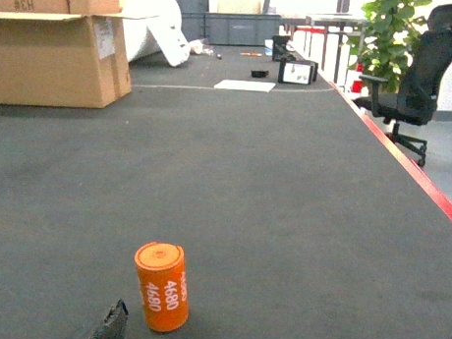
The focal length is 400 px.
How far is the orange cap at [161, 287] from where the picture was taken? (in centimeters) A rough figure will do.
I'd say 37 centimeters.
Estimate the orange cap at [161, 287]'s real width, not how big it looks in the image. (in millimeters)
It's about 42 millimeters across.
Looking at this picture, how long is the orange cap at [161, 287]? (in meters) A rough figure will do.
Maybe 0.09 meters.
